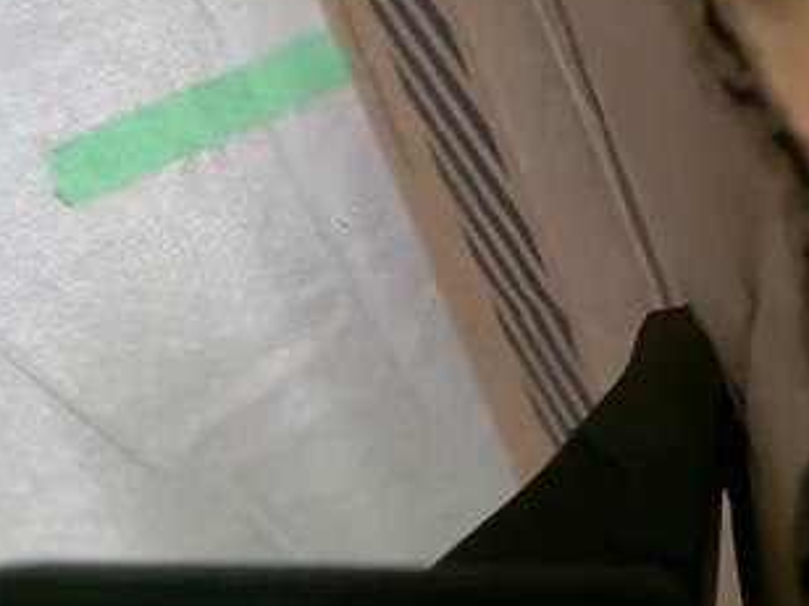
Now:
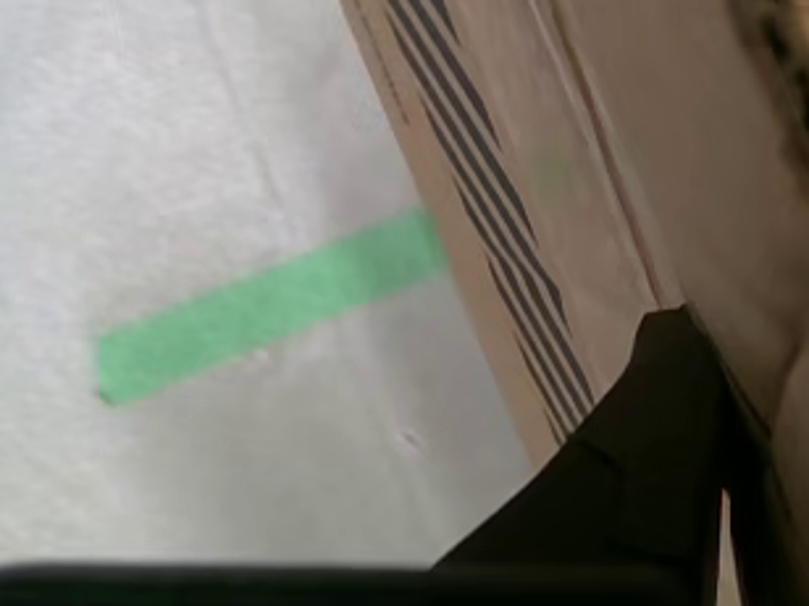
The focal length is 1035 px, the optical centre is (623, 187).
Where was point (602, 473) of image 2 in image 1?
on the gripper
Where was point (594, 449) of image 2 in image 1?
on the gripper
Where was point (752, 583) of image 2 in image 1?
on the gripper
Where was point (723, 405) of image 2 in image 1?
on the gripper
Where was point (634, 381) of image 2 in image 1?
on the gripper
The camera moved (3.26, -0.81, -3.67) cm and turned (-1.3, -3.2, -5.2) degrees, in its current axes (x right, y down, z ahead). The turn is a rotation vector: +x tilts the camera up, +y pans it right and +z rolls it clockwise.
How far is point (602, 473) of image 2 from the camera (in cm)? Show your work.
Same point in image 1: it moves with the camera, so can't triangulate
Estimated depth ≈ 6.7 cm
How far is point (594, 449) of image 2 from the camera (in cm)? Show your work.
Same point in image 1: it moves with the camera, so can't triangulate
Estimated depth ≈ 7.1 cm
